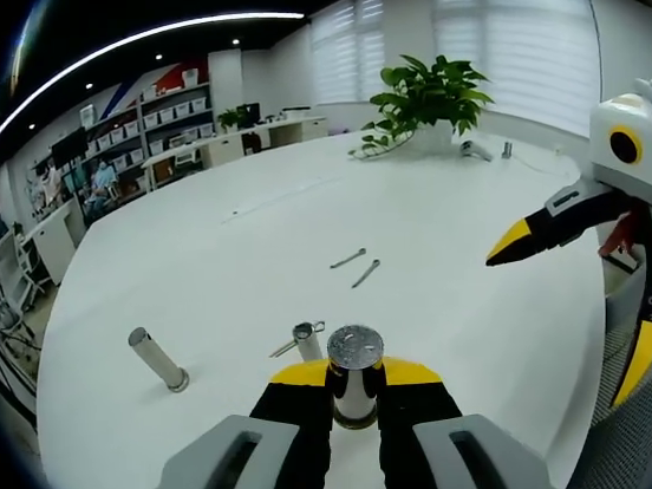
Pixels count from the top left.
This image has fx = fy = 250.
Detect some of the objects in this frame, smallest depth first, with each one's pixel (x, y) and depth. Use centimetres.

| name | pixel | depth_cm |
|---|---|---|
| green potted plant | [443, 98] | 62.9 |
| white storage bin | [165, 115] | 305.5 |
| white storage bin | [190, 77] | 308.2 |

